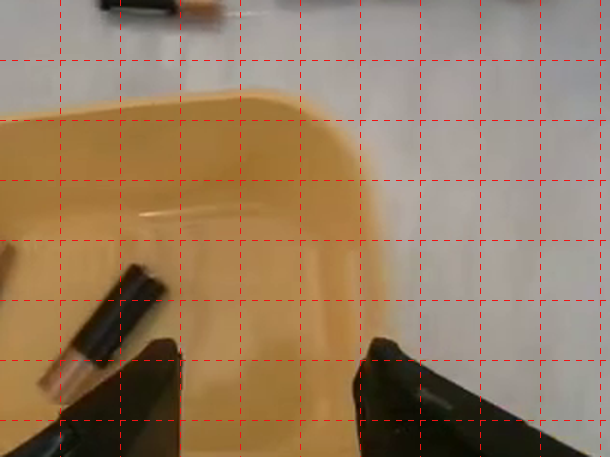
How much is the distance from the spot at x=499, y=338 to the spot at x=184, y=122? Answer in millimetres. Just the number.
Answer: 110
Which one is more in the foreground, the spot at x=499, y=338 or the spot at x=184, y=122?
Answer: spot at x=184, y=122
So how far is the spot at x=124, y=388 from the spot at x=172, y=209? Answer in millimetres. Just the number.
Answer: 123
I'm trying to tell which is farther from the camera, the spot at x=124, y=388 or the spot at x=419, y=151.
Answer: spot at x=419, y=151
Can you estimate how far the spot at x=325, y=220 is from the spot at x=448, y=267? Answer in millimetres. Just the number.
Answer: 40
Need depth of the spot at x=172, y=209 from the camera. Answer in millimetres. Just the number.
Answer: 198
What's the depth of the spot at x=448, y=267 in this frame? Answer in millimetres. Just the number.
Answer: 198
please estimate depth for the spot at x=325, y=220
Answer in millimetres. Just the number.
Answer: 194
